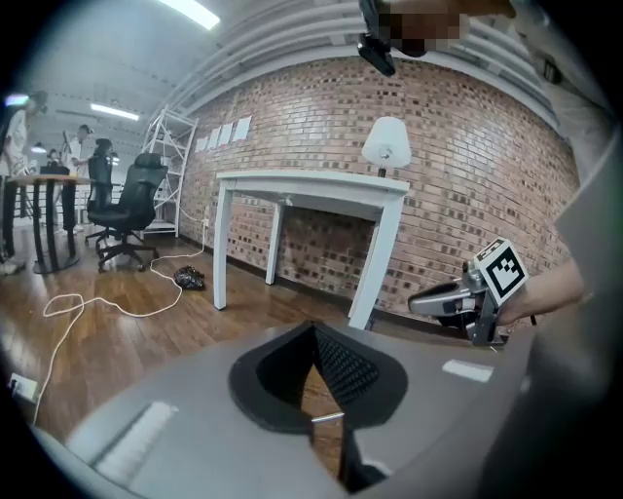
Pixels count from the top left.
From the lens, pixel (288, 274) is about 1.219 m away.
Of pixel (232, 126) and pixel (280, 139), the more remote from the camera is pixel (232, 126).
Pixel (332, 285) is at a depth of 1.089 m.
Pixel (334, 148) is at a depth of 0.971 m.
The camera sees pixel (247, 284) at a depth of 1.156 m.
